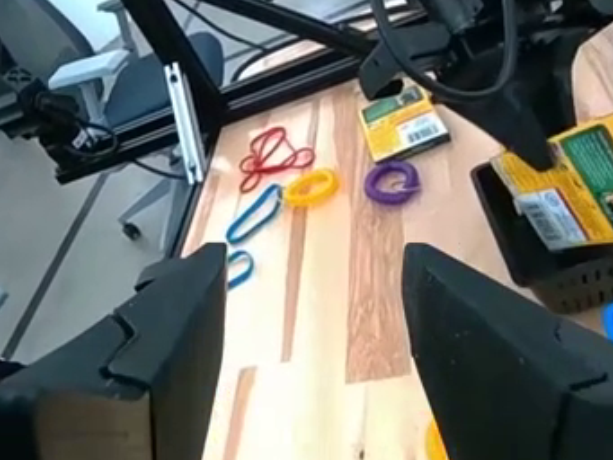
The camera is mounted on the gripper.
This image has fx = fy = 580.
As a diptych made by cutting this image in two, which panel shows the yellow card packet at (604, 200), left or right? right
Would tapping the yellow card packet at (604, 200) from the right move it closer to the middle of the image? yes
